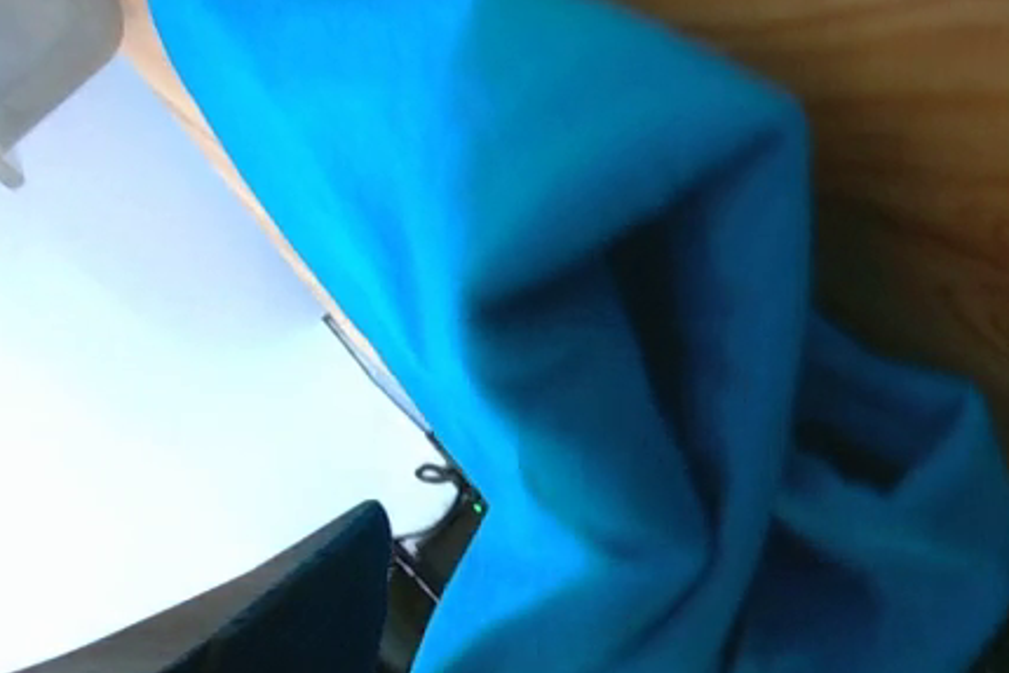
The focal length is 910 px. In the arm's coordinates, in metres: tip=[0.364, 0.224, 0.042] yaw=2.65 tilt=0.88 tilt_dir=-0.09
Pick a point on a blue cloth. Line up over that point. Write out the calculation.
Blue cloth: pixel (737, 570)
Going straight down, the gripper lands at: (728, 413)
Offset right in the image ≈ 0.024 m
Offset up in the image ≈ 0.061 m (as if seen from straight overhead; perspective puts the point's pixel below the landing spot)
Image right, in the arm's axes = (cos(yaw), sin(yaw)) = (cos(2.65), sin(2.65)) = (-0.882, 0.472)
Image up, in the arm's axes = (-sin(yaw), cos(yaw)) = (-0.472, -0.882)
Move = offset right · image right + offset up · image up = 0.024 · (-0.882, 0.472) + 0.061 · (-0.472, -0.882) = (-0.050, -0.042) m
Goal = tip + move = (0.364, 0.224) + (-0.050, -0.042) = (0.314, 0.182) m
Distance to move = √((-0.050)² + (-0.042)²) = 0.065 m
Lined up before moving (within 0.02 m)? 0.065 ≥ 0.02, so no
